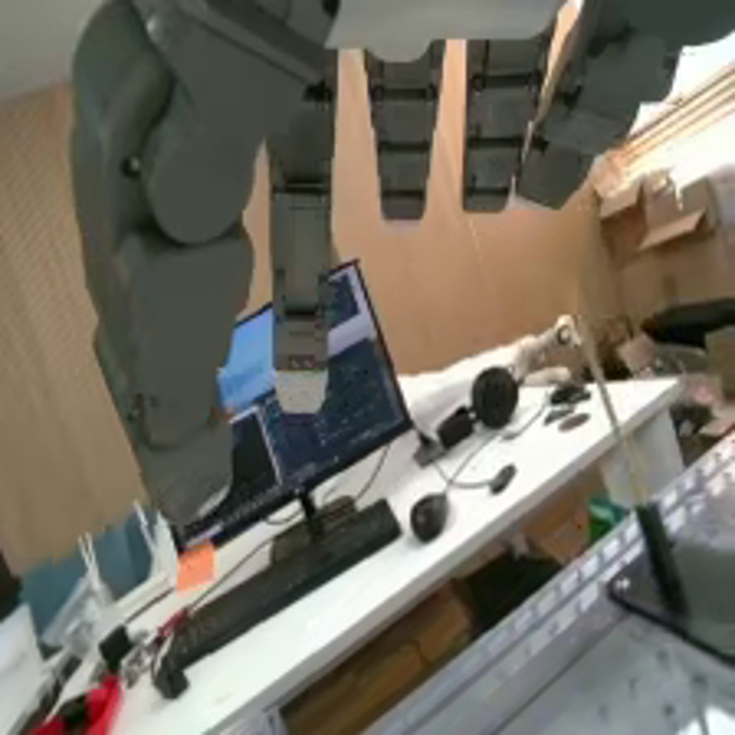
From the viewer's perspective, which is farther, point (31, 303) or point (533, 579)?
point (31, 303)

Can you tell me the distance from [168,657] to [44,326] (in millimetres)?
2154

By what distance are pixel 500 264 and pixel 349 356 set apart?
7.110ft

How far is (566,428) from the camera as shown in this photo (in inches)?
33.61

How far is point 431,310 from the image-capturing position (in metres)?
2.769

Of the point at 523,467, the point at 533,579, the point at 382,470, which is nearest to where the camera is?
the point at 523,467

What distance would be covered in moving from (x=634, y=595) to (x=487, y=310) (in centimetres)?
266.3

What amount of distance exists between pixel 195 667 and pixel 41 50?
251.0 centimetres

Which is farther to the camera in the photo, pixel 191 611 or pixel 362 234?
pixel 362 234

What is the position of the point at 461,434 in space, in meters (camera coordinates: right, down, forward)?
(0.210, 0.122, 1.067)

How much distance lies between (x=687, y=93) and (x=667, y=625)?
343.7cm

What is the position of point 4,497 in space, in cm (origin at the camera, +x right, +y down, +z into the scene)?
(-186.2, 50.0, 226.1)

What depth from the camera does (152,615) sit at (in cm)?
104.5

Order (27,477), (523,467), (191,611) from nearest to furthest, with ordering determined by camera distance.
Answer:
1. (523,467)
2. (191,611)
3. (27,477)

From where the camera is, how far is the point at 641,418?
770 millimetres

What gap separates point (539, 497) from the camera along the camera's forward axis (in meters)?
0.709

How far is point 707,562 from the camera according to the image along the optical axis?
31.1 cm

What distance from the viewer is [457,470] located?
3.041 feet

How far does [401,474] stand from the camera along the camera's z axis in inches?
42.68

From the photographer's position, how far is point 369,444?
1.005m

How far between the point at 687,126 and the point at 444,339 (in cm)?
189.0

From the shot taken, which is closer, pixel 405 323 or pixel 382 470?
pixel 382 470

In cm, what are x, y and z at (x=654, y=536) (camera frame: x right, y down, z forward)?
(19.9, 9.1, 31.5)
